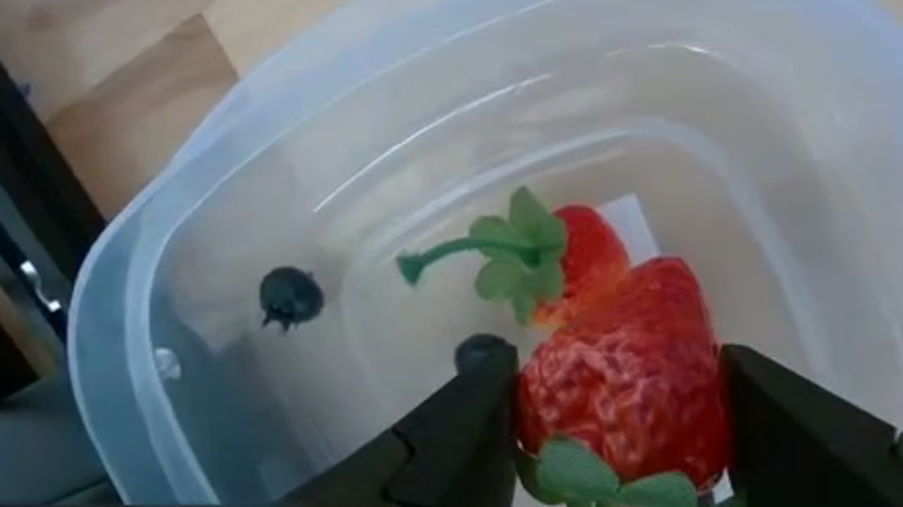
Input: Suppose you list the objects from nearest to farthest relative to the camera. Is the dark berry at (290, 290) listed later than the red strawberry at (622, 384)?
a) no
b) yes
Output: b
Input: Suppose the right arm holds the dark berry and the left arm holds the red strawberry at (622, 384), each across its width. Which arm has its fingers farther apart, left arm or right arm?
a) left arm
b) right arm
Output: a
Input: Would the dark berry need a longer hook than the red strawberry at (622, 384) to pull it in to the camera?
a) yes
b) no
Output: a
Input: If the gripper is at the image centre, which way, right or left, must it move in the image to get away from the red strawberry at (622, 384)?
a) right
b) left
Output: b
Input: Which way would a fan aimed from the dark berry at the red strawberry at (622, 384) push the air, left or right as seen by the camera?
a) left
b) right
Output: b
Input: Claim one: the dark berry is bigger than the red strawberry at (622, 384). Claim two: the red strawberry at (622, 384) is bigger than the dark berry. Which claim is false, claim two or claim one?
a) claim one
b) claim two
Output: a
